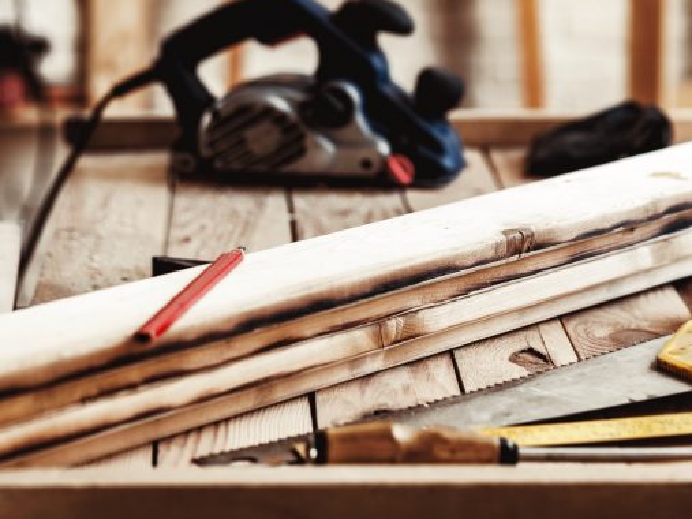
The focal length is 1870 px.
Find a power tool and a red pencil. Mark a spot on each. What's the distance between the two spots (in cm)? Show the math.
Power tool: pixel (295, 107), depth ≈ 170.5 cm
Red pencil: pixel (190, 295), depth ≈ 124.9 cm
Offset across the image ≈ 14.9 cm
Depth offset = 170.5 - 124.9 = 45.6 cm
Distance = √(offset across the image² + depth offset²) = √(14.9² + 45.6²) = 48.0 cm
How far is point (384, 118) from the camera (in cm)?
170.7
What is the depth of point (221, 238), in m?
1.56
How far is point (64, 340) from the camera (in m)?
1.19
